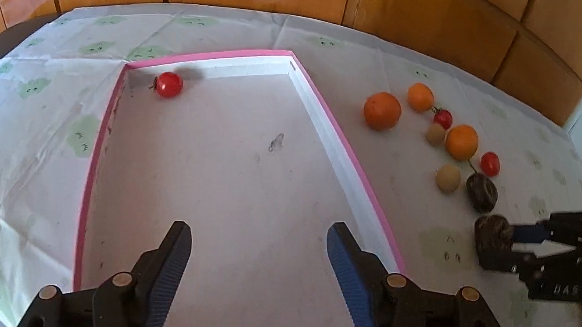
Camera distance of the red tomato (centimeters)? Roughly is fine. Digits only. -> 25
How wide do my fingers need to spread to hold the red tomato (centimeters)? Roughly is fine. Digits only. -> 3
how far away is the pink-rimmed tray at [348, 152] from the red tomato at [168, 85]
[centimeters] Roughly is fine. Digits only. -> 18
